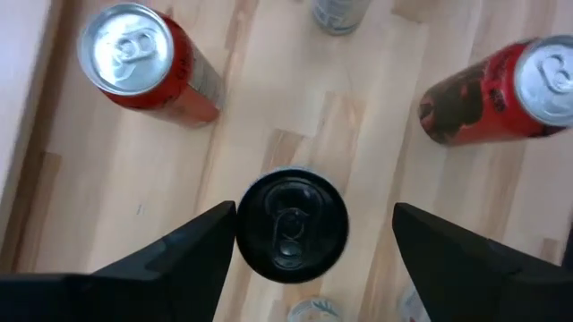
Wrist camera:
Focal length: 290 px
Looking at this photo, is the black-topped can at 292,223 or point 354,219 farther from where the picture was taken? Point 354,219.
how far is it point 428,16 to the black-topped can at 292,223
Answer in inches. Around 11.0 in.
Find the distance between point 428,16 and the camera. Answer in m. Around 0.291 m.
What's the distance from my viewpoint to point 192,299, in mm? Around 70 mm.
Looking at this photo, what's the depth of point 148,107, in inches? Around 7.0 in.
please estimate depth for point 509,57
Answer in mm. Around 179 mm.
